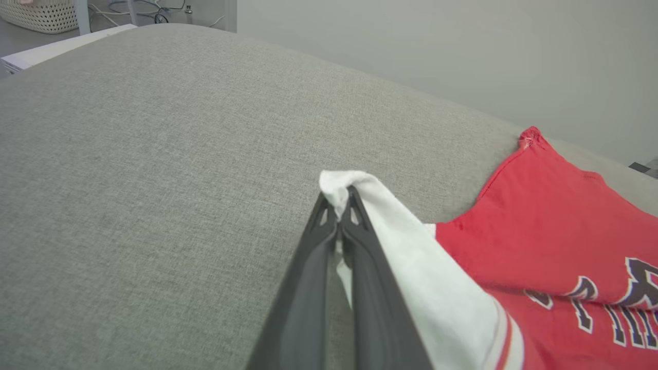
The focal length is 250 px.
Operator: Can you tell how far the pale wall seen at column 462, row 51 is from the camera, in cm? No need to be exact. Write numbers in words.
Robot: fifty-five centimetres
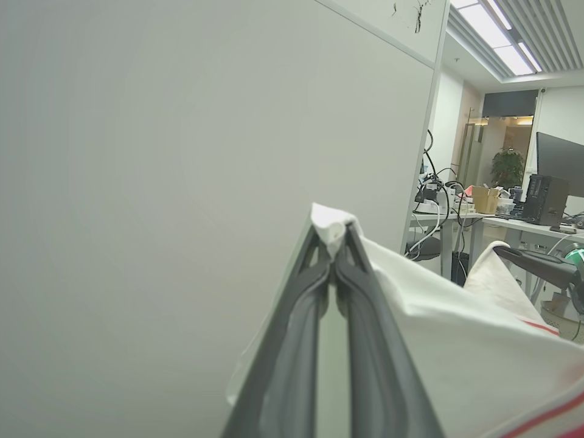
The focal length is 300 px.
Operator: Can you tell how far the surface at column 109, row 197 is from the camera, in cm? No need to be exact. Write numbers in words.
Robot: forty-six centimetres
